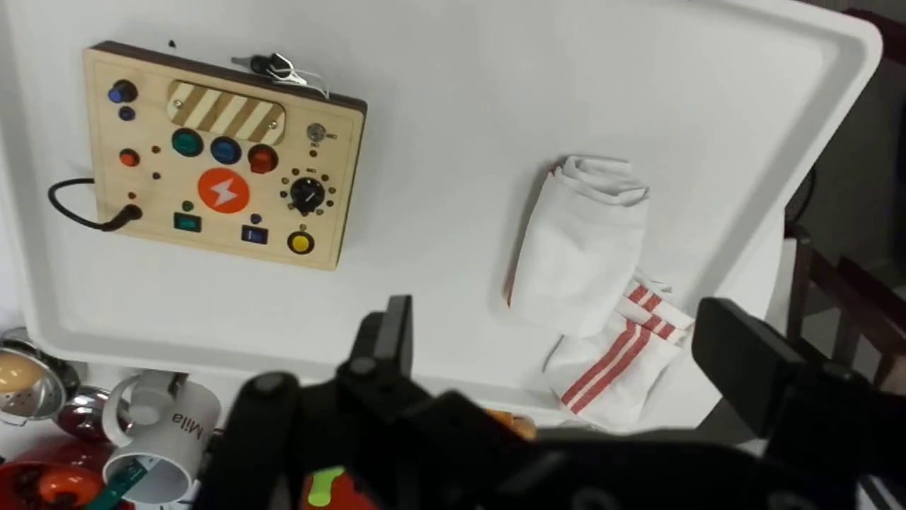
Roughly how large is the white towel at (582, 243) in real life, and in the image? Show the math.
Real size ≈ 17.2 cm
Opposite edges: (557, 331), (607, 159)
Apparent size = √((607 - 557)² + (331 - 159)²) = 179 px
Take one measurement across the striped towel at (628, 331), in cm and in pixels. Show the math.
Real size ≈ 17.6 cm
Opposite edges: (577, 415), (659, 282)
Apparent size = √((659 - 577)² + (415 - 282)²) = 156 px
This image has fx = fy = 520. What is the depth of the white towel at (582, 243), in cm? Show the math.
Depth = focal length × real size / apparent size = 520 × 17.2 / 179 = 50.0 cm
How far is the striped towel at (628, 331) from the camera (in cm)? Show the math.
Depth = focal length × real size / apparent size = 520 × 17.6 / 156 = 58.7 cm
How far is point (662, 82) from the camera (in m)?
0.425
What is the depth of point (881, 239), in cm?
156.3
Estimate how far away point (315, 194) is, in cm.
42.1
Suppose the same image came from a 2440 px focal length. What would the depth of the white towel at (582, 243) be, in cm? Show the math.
Depth = focal length × real size / apparent size = 2440 × 17.2 / 179 = 234.5 cm
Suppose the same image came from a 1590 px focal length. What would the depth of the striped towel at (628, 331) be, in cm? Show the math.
Depth = focal length × real size / apparent size = 1590 × 17.6 / 156 = 179.4 cm
